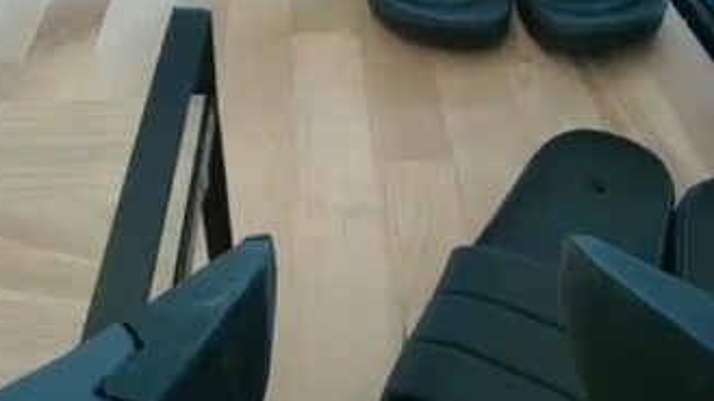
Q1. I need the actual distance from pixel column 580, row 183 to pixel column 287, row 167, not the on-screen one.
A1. 15.5 cm

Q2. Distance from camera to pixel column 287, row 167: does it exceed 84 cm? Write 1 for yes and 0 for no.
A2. 0

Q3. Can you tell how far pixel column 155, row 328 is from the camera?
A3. 7.5 cm

